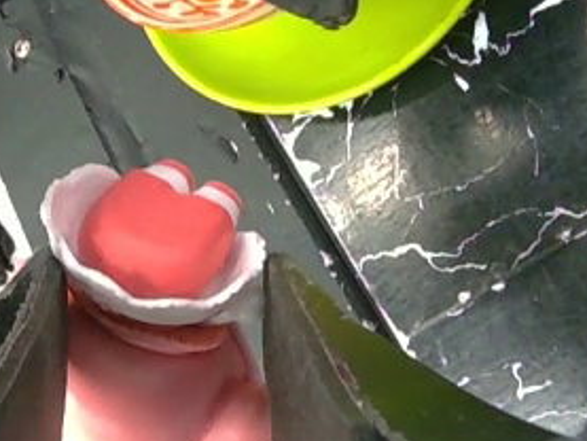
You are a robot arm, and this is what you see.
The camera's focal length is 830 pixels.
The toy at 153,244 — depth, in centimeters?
That's 13cm.

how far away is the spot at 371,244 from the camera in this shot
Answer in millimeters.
The spot at 371,244 sits about 287mm away.

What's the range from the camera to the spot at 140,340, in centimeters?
The camera is 13cm from the spot at 140,340.

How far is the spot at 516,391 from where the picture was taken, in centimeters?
26cm or so.

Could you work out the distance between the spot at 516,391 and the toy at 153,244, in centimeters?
Around 17cm, point to point.

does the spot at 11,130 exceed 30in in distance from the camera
nope

